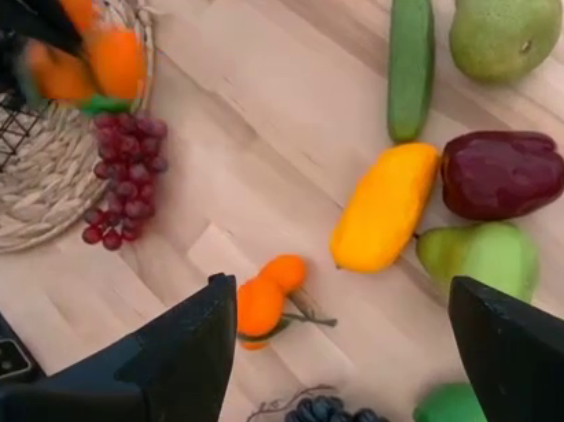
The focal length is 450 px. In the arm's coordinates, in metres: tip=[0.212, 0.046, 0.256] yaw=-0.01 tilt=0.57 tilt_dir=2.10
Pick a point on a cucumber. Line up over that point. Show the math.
Cucumber: at (410, 69)
Spot straight below the gripper: (422, 278)
Error right in the picture: about -0.003 m
Error up in the picture: about 0.168 m
Picture right, in the arm's axes = (cos(yaw), sin(yaw)) = (cos(-0.01), sin(-0.01)) = (1.000, -0.010)
Picture up, in the arm's axes = (-sin(yaw), cos(yaw)) = (0.010, 1.000)
Move = error right * picture right + error up * picture up = -0.003 * (1.000, -0.010) + 0.168 * (0.010, 1.000) = (-0.001, 0.168) m
Goal = tip + move = (0.212, 0.046) + (-0.001, 0.168) = (0.211, 0.214) m
Length of the move = sqrt((-0.001)^2 + 0.168^2) = 0.168 m
Lined up before the move (within 0.02 m)? 0.168 >= 0.02, so no
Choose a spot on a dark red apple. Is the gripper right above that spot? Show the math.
Dark red apple: at (505, 170)
Spot straight below the gripper: (422, 278)
Error right in the picture: about 0.061 m
Error up in the picture: about 0.075 m
Picture right, in the arm's axes = (cos(yaw), sin(yaw)) = (cos(-0.01), sin(-0.01)) = (1.000, -0.010)
Picture up, in the arm's axes = (-sin(yaw), cos(yaw)) = (0.010, 1.000)
Move = error right * picture right + error up * picture up = 0.061 * (1.000, -0.010) + 0.075 * (0.010, 1.000) = (0.062, 0.074) m
Goal = tip + move = (0.212, 0.046) + (0.062, 0.074) = (0.274, 0.120) m
Length of the move = sqrt(0.062^2 + 0.074^2) = 0.097 m
Lined up (within 0.02 m)? 0.097 >= 0.02, so no
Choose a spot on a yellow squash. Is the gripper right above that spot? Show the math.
Yellow squash: at (371, 239)
Spot straight below the gripper: (422, 278)
Error right in the picture: about -0.033 m
Error up in the picture: about 0.030 m
Picture right, in the arm's axes = (cos(yaw), sin(yaw)) = (cos(-0.01), sin(-0.01)) = (1.000, -0.010)
Picture up, in the arm's axes = (-sin(yaw), cos(yaw)) = (0.010, 1.000)
Move = error right * picture right + error up * picture up = -0.033 * (1.000, -0.010) + 0.030 * (0.010, 1.000) = (-0.033, 0.030) m
Goal = tip + move = (0.212, 0.046) + (-0.033, 0.030) = (0.179, 0.076) m
Length of the move = sqrt((-0.033)^2 + 0.030^2) = 0.045 m
Lined up (within 0.02 m)? 0.045 >= 0.02, so no
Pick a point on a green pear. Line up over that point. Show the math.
Green pear: at (505, 33)
Spot straight below the gripper: (422, 278)
Error right in the picture: about 0.065 m
Error up in the picture: about 0.172 m
Picture right, in the arm's axes = (cos(yaw), sin(yaw)) = (cos(-0.01), sin(-0.01)) = (1.000, -0.010)
Picture up, in the arm's axes = (-sin(yaw), cos(yaw)) = (0.010, 1.000)
Move = error right * picture right + error up * picture up = 0.065 * (1.000, -0.010) + 0.172 * (0.010, 1.000) = (0.067, 0.171) m
Goal = tip + move = (0.212, 0.046) + (0.067, 0.171) = (0.279, 0.217) m
Length of the move = sqrt(0.067^2 + 0.171^2) = 0.184 m
Lined up before the move (within 0.02 m)? 0.184 >= 0.02, so no
